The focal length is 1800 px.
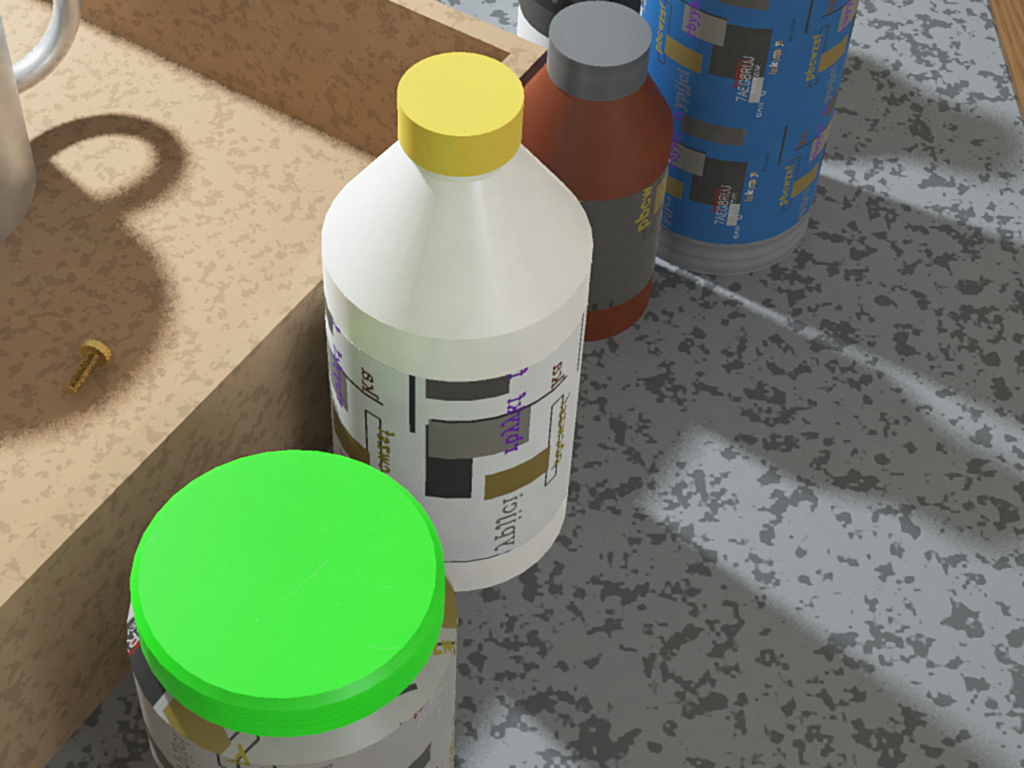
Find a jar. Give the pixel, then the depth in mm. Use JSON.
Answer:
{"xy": [294, 621], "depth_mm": 389}

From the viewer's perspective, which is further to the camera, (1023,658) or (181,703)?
(1023,658)

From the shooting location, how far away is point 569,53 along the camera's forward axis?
0.518m

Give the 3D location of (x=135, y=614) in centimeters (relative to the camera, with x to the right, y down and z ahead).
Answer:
(-8.2, 5.0, 39.0)

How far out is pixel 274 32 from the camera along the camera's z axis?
626 millimetres

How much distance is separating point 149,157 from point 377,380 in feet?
0.696

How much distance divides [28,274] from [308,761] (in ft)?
0.873

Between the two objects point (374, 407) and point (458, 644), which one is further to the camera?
point (458, 644)

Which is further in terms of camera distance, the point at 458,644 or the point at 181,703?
the point at 458,644

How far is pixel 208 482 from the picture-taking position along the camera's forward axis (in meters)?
0.412

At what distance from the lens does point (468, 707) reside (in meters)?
0.502

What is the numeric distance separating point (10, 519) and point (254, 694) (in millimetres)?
185

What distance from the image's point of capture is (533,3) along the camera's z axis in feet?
2.176

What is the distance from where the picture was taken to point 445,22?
577mm

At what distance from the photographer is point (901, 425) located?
574 mm

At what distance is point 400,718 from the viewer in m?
0.396

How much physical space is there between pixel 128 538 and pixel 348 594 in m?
0.100

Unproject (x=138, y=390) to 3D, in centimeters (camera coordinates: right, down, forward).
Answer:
(-11.8, 0.2, 56.7)
